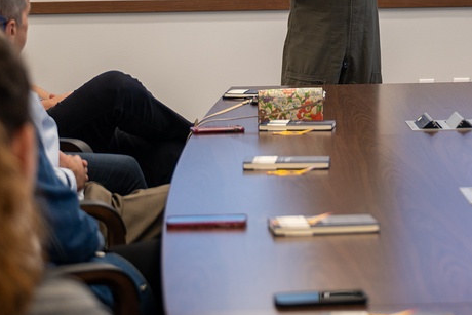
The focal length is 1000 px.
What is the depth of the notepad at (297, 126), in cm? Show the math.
Endpoints: (258, 127), (335, 126)
Physical size ≈ 24.1 cm
Size in the image = √((335 - 258)² + (127 - 126)²) = 77 px
Depth = focal length × physical size / size in the image = 1000 × 24.1 / 77 = 313.0 cm
